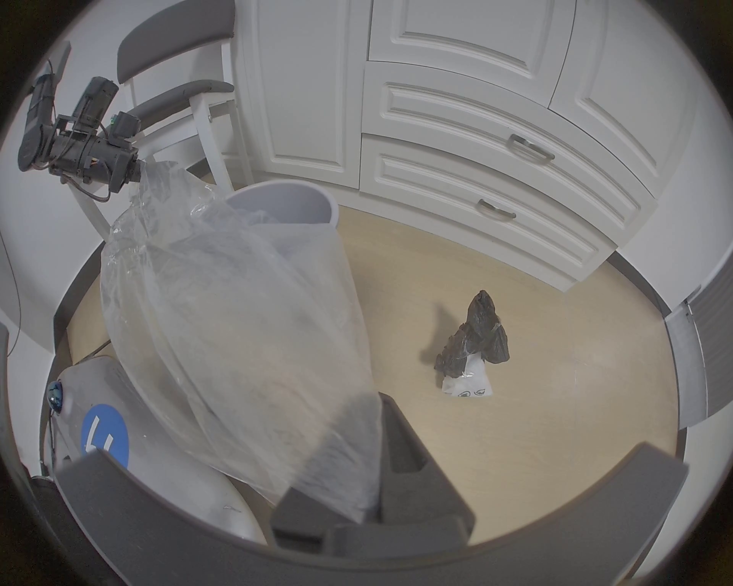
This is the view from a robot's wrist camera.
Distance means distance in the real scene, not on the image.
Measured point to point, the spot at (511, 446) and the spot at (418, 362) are 28 cm apart.
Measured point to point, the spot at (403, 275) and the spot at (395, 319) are 13 cm apart.
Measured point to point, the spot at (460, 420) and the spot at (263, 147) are 97 cm apart.
